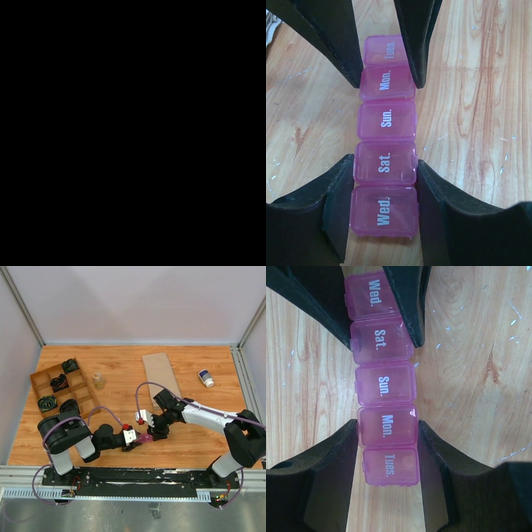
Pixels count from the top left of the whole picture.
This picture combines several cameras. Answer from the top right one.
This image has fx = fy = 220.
Is the containers at x=386, y=119 within 1 cm of the gripper's line of approach? Write 1 for yes and 0 for no. Answer: 0
How far forward must the end effector still travel before its fingertips draw even with the containers at x=386, y=119? (in cm) Just the number. Answer: 1.8
